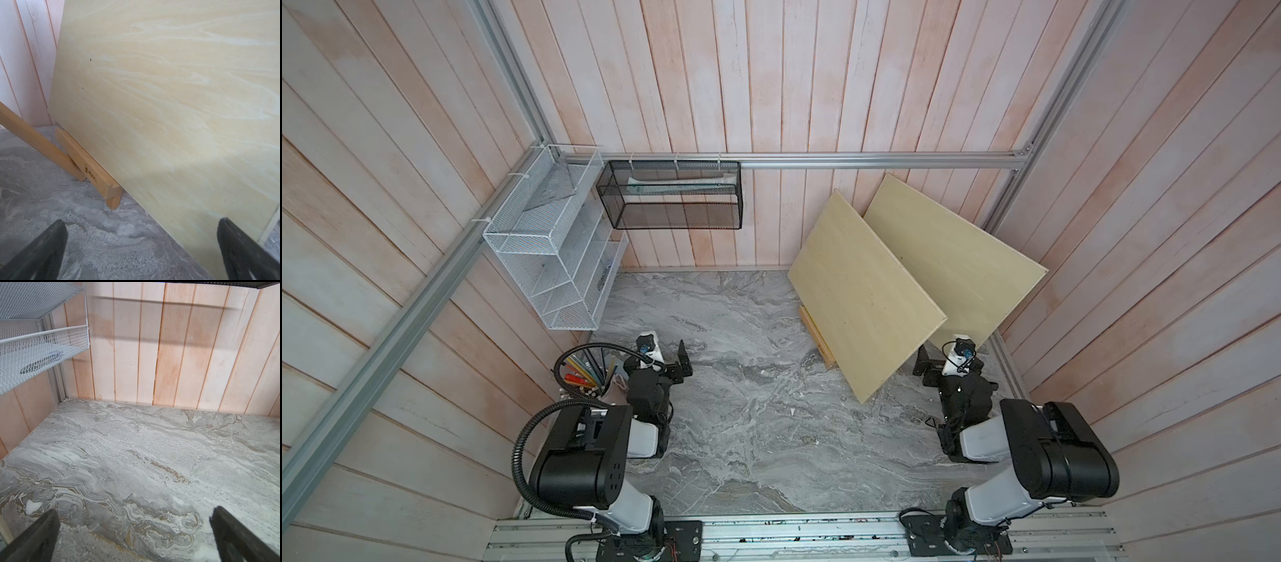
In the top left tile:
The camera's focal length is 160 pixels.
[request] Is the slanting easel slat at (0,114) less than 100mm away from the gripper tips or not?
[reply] no
